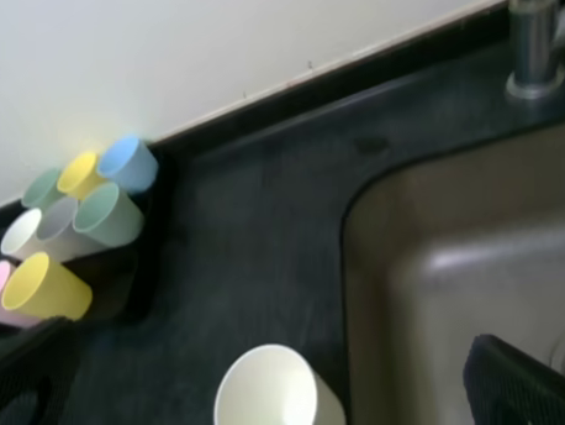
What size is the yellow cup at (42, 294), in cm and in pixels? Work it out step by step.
Physical size ≈ 10.4 cm
Endpoints: (13, 272), (76, 319)
Size in the image = √((76 - 13)² + (319 - 272)²) = 79 px
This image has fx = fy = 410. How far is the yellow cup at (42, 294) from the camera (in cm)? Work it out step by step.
Depth = focal length × physical size / size in the image = 410 × 10.4 / 79 = 54.0 cm
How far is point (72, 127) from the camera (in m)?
0.621
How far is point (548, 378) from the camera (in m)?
0.074
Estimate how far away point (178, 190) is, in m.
0.614
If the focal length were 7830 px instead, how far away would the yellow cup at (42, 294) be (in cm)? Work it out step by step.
Depth = focal length × physical size / size in the image = 7830 × 10.4 / 79 = 1030.8 cm
